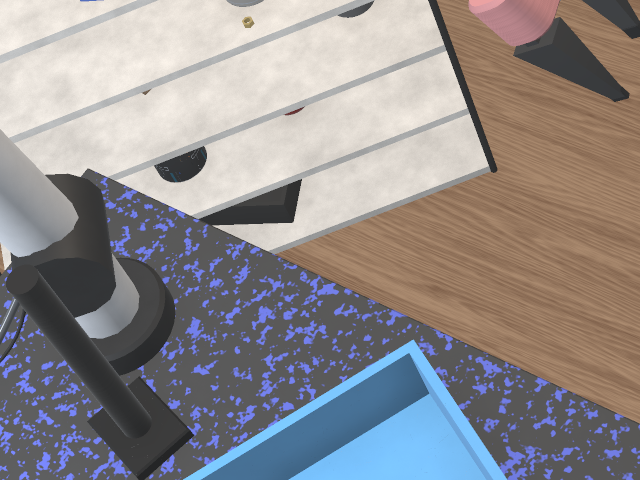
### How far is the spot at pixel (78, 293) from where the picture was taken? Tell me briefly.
Somewhere near 1.57 m.

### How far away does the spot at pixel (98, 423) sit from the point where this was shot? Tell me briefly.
It's 1.63 m away.

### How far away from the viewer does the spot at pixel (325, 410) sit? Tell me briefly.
That's 1.51 m.

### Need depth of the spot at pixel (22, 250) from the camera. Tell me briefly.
Roughly 1.54 m from the viewpoint.

